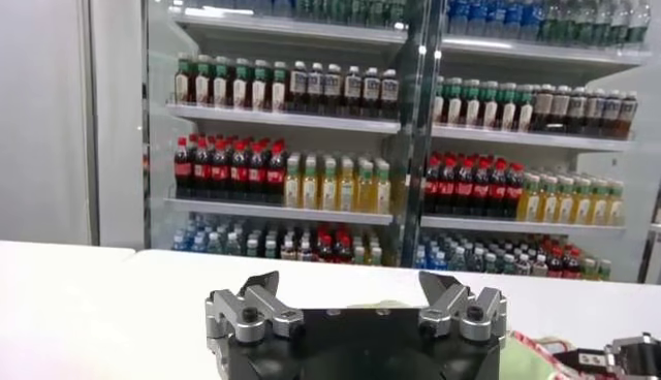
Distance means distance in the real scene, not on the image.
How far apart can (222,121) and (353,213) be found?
75.5 cm

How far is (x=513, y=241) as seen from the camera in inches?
63.55

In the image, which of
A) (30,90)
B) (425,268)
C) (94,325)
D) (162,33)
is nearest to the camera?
(94,325)

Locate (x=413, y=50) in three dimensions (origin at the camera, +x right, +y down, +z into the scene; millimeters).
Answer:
(297, -521, 1217)

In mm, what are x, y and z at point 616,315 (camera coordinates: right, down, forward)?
(454, 191, 537)

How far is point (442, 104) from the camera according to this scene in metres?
1.34

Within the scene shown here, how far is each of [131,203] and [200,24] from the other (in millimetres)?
1140

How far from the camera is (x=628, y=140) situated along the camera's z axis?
1.40 metres

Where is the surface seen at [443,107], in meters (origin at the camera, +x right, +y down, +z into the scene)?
(0.448, -0.348, 1.350)

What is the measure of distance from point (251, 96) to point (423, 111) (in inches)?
25.50

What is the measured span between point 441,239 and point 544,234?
510 millimetres

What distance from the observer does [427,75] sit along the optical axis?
1.18m

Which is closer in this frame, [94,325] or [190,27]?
[94,325]

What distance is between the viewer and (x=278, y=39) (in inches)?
55.34

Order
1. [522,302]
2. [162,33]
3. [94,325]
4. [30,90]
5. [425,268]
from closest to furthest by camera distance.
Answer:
[94,325], [522,302], [162,33], [425,268], [30,90]

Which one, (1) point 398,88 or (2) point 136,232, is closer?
(1) point 398,88

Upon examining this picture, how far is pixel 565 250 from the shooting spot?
57.30 inches

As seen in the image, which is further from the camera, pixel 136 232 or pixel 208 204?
pixel 136 232

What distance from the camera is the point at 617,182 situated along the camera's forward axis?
1.40 meters

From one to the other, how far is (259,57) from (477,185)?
111.1cm

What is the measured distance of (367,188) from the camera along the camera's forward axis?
136.1cm

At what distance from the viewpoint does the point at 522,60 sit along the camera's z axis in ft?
4.63

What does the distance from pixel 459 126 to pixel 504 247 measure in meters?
0.60
